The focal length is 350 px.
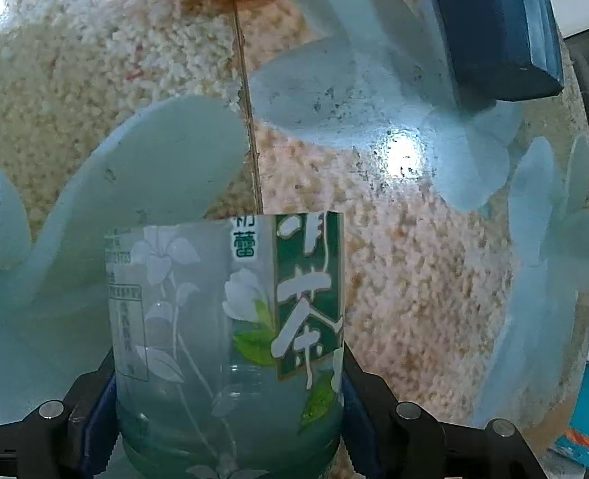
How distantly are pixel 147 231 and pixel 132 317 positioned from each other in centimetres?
1.9

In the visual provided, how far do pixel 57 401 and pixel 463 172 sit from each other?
0.189 m

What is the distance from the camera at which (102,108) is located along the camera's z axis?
10.4 cm

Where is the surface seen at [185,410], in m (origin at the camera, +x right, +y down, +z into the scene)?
(-0.021, 0.034, 0.060)

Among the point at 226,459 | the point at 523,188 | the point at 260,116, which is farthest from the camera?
the point at 523,188

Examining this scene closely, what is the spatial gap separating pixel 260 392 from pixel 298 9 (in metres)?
0.146

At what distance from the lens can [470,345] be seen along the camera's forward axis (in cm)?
16.6

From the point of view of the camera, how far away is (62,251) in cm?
10.1

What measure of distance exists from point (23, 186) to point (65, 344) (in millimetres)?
61

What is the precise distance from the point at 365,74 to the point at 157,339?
13.4 centimetres

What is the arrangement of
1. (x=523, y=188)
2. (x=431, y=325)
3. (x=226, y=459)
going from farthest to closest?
(x=523, y=188), (x=431, y=325), (x=226, y=459)

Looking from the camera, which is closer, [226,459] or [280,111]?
[226,459]

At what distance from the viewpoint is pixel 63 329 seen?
0.102 metres

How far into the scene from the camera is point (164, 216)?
0.113m

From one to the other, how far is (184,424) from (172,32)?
13.1 cm

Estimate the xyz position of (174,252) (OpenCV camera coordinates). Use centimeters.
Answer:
(-2.2, 0.2, 6.0)

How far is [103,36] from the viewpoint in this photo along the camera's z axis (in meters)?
0.102

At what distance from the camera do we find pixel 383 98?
14.2cm

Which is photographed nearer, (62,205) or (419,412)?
(419,412)

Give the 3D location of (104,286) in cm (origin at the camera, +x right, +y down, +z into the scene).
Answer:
(-6.6, 1.6, 10.7)

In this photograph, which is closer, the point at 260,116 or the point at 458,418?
the point at 260,116

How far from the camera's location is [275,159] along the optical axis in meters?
0.126

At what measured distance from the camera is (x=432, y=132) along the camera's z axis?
15.1 centimetres
